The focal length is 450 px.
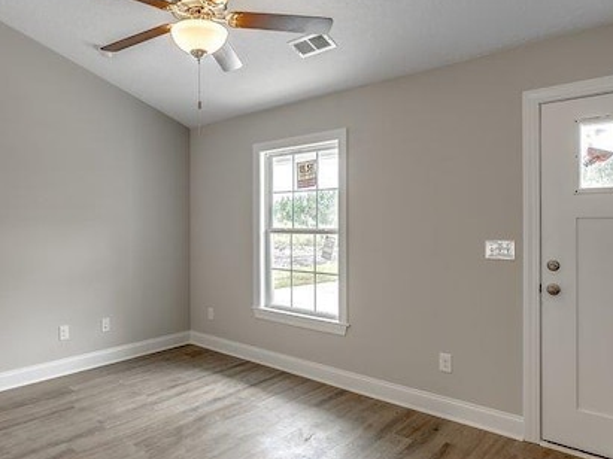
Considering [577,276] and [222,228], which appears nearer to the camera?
[577,276]

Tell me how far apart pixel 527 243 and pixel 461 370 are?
0.97 metres

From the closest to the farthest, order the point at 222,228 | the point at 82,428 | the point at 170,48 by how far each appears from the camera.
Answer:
1. the point at 82,428
2. the point at 170,48
3. the point at 222,228

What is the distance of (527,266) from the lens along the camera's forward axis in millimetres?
3073

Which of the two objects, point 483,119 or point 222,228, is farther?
point 222,228

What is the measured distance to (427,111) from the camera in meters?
3.42

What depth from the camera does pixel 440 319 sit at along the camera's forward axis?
3.39 m

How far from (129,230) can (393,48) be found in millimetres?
2933

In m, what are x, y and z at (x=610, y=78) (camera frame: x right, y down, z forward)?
(1.69, -0.86, 2.83)

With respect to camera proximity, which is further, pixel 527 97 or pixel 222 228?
pixel 222 228

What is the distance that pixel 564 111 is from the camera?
296cm

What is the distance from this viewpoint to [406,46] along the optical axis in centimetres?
317

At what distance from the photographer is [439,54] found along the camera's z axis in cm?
322

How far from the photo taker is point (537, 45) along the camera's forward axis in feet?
9.95

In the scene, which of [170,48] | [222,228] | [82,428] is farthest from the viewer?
[222,228]

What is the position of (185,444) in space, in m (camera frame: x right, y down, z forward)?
(-0.76, 1.34, 2.72)

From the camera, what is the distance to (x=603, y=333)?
2.89 metres

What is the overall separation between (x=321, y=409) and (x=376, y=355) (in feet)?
2.05

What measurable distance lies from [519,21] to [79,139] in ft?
11.5

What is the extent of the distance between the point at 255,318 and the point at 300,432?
63.1 inches

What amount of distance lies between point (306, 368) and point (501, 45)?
289cm

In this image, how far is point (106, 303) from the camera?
13.6 feet

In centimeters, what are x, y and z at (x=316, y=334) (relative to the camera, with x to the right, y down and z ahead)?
(7, 93, 402)
